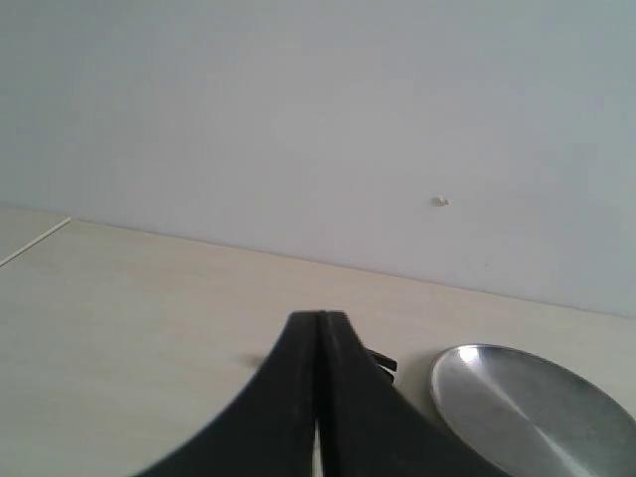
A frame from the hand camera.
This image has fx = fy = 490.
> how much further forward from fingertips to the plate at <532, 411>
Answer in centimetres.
28.1
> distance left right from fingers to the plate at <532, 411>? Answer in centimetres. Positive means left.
-20.7
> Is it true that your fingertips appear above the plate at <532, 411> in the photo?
yes
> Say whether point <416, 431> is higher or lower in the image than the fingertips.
lower
